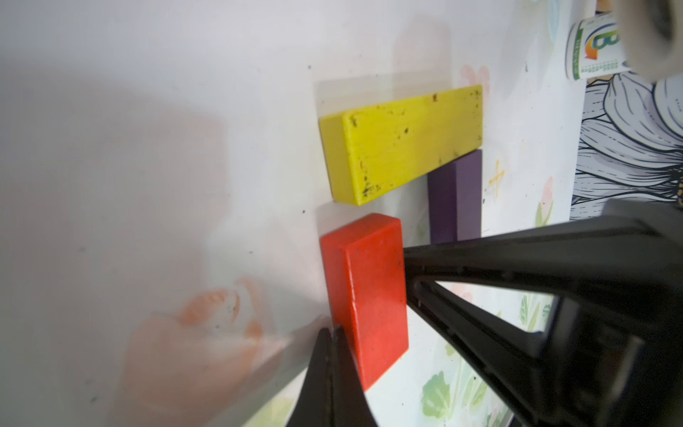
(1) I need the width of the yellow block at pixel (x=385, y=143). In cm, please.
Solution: Looks like 2.8 centimeters.
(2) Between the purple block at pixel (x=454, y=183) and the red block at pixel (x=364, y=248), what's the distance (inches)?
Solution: It's about 2.4 inches.
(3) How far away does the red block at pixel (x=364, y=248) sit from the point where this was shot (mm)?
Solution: Around 83 millimeters.
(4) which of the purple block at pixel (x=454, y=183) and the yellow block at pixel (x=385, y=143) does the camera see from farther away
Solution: The farther one is the purple block.
